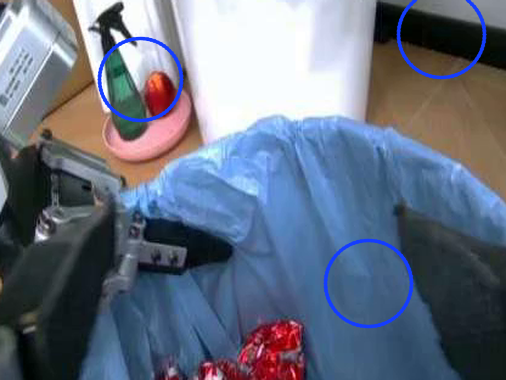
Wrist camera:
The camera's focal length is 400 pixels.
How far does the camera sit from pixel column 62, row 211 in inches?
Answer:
6.6
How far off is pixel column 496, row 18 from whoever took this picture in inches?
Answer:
33.8
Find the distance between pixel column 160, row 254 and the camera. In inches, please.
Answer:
8.6
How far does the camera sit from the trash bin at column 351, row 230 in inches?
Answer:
8.6
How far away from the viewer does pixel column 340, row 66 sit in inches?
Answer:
26.0
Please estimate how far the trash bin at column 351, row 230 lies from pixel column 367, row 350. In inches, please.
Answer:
2.6
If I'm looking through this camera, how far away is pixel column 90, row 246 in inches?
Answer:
3.9
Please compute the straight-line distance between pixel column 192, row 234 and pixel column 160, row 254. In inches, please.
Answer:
0.8
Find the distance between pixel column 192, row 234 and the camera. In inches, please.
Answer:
8.9
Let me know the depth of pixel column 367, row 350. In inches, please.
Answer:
9.6
